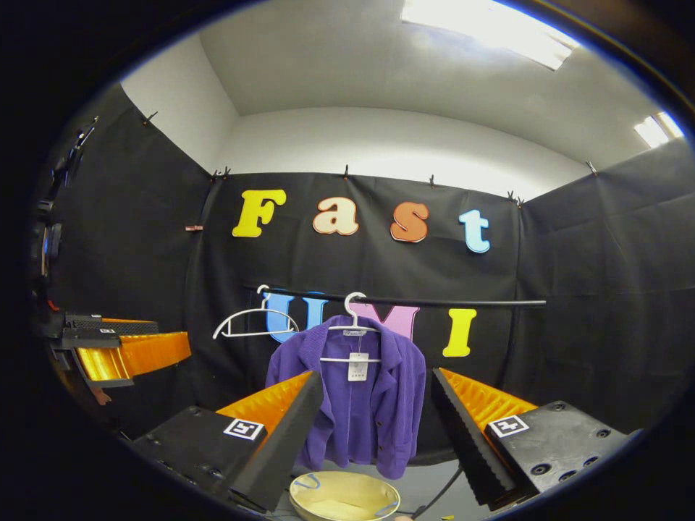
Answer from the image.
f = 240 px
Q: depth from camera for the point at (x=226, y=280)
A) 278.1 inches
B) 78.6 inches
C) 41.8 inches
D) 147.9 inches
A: C
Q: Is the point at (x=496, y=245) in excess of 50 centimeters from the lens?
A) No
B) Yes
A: B
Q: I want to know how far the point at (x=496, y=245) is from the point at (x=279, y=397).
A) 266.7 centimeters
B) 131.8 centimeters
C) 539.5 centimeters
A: B
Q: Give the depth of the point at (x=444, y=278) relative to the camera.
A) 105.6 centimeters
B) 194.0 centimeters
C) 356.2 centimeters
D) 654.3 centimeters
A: A
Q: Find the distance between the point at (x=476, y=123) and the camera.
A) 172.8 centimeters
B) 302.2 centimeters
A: A
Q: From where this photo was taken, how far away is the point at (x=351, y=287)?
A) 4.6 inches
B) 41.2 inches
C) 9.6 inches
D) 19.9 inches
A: B
